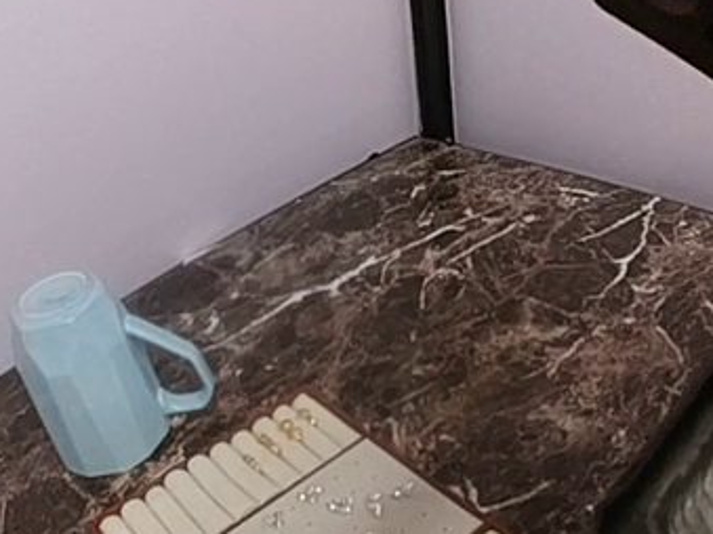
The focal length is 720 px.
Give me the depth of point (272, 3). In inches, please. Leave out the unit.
26.4

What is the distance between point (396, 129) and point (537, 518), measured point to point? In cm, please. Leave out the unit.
58.2

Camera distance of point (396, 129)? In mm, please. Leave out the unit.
850

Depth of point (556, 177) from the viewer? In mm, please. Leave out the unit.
690

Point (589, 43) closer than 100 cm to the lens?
yes

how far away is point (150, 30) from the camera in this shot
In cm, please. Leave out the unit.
58.7

